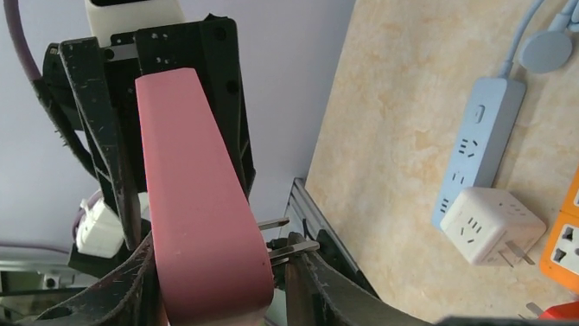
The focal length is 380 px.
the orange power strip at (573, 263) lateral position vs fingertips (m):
0.262 to the right
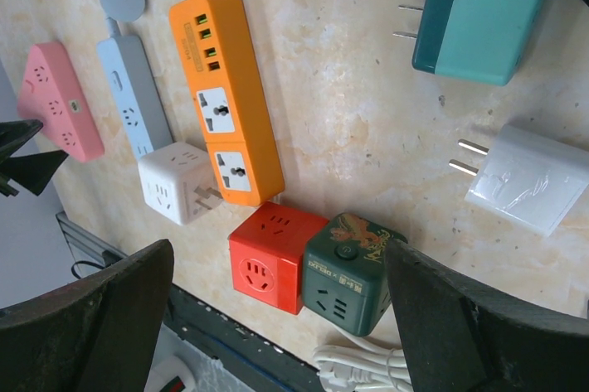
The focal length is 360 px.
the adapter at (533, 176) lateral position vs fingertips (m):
0.117 to the right
